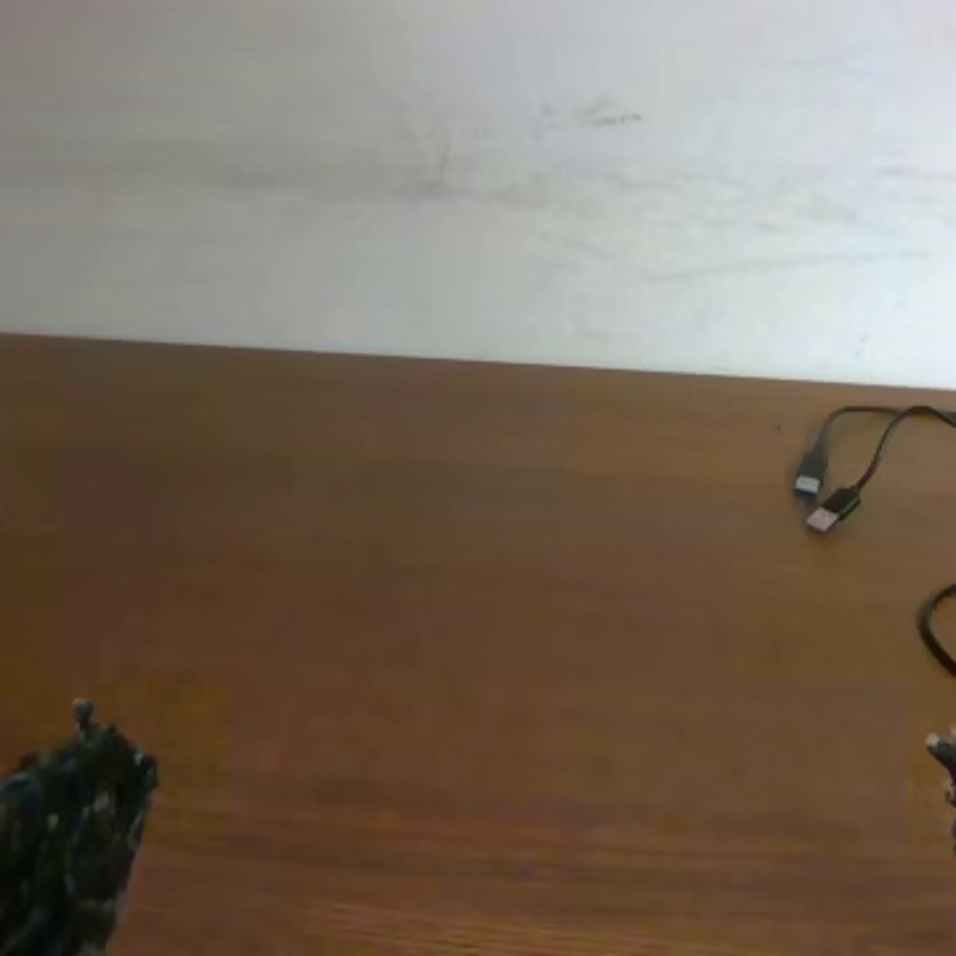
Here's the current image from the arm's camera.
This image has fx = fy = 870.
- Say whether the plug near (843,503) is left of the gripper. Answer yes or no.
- no
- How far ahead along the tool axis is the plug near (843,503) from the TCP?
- 33.7 cm
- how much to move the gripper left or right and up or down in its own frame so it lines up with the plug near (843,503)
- right: 14.6 cm, down: 14.2 cm
